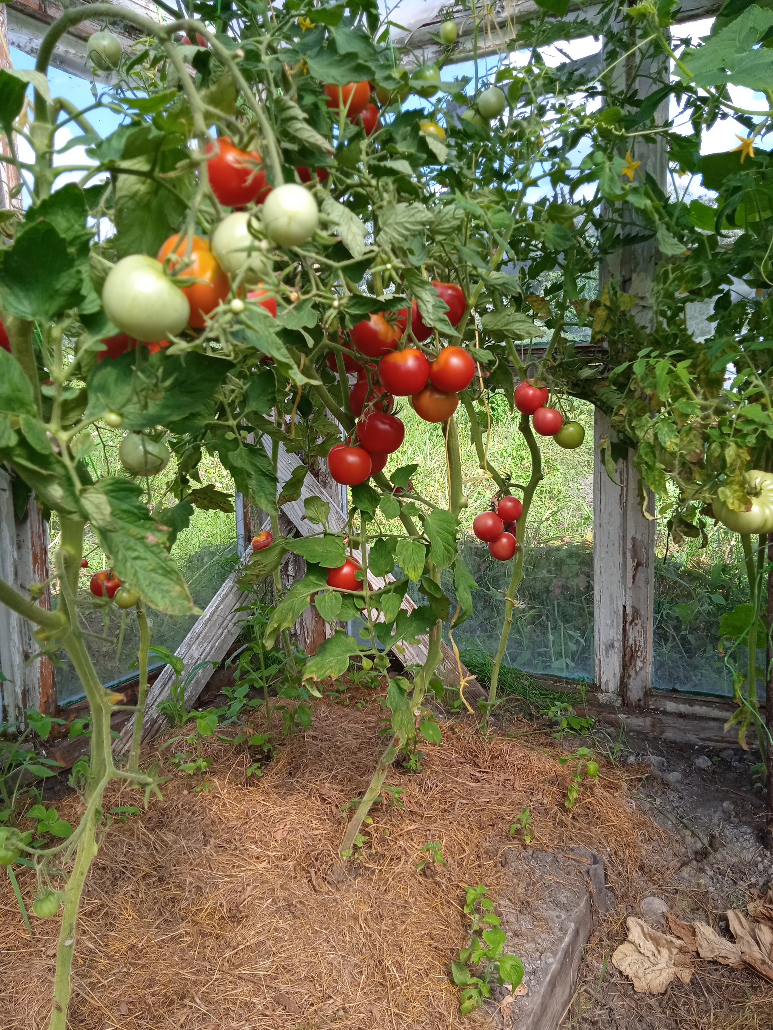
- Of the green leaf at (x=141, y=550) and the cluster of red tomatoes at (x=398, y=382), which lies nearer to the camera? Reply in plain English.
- Between the cluster of red tomatoes at (x=398, y=382) and the green leaf at (x=141, y=550), the nearer to the camera turns out to be the green leaf.
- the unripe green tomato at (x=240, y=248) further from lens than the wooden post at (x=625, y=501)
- no
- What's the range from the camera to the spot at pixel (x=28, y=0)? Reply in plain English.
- The camera sees the spot at pixel (x=28, y=0) at a depth of 72.0 inches.
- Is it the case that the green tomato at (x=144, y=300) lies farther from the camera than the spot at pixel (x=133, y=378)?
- no
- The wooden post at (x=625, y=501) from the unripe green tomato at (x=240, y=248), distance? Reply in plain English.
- The 3D distance between the wooden post at (x=625, y=501) and the unripe green tomato at (x=240, y=248) comes to 65.2 inches.
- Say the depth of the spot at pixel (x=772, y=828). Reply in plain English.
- Seen from the camera, the spot at pixel (x=772, y=828) lies at a depth of 69.1 inches.
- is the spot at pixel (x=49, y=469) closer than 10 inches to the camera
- no
